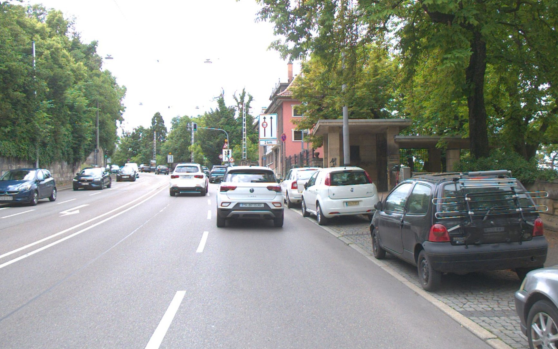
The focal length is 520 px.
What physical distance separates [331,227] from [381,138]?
50.7 ft

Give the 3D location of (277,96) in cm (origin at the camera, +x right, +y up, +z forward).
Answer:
(-18, 737, 5125)

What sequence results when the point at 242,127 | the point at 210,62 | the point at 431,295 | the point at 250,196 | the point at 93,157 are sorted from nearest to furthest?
the point at 431,295
the point at 250,196
the point at 210,62
the point at 93,157
the point at 242,127

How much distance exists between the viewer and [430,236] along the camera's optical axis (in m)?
6.73

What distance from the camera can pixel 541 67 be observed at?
44.9 feet

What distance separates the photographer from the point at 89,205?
828 inches

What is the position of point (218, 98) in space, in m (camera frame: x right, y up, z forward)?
(-8.83, 10.71, 76.51)

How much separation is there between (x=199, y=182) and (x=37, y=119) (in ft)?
39.2

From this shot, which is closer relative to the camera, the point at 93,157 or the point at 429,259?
the point at 429,259

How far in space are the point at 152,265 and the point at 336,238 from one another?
4.67m

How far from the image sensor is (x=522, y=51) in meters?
16.0

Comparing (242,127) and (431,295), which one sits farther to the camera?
(242,127)

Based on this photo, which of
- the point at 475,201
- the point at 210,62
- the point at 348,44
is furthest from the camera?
the point at 210,62

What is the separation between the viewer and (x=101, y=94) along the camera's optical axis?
202 ft

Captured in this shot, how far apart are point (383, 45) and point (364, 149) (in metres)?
10.8

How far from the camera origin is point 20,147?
29.5 meters

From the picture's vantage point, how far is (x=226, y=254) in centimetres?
951

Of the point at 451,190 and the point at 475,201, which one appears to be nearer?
the point at 451,190

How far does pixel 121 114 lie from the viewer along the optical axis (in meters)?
74.4

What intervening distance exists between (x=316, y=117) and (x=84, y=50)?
4106 centimetres

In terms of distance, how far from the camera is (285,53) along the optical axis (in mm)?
12912

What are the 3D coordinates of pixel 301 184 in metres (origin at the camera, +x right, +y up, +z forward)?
(0.83, -0.34, 19.12)

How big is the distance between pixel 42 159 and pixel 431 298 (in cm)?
3238
